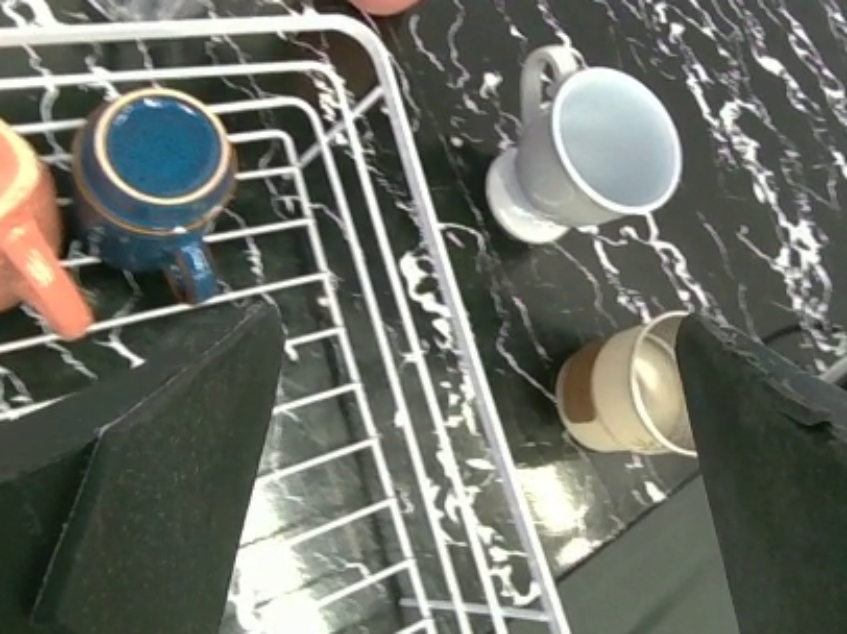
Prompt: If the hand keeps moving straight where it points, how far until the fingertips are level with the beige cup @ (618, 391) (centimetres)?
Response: 12.9 centimetres

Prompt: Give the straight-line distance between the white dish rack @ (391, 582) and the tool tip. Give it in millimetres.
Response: 317 millimetres

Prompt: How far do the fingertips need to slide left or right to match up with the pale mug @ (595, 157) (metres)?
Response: right by 0.065 metres

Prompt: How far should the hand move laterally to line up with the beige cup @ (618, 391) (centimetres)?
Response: right by 7.0 centimetres

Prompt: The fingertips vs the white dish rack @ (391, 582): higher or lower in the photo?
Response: higher

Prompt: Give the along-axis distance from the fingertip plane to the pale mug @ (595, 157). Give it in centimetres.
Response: 26.5 centimetres

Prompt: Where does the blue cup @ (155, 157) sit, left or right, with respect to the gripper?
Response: left

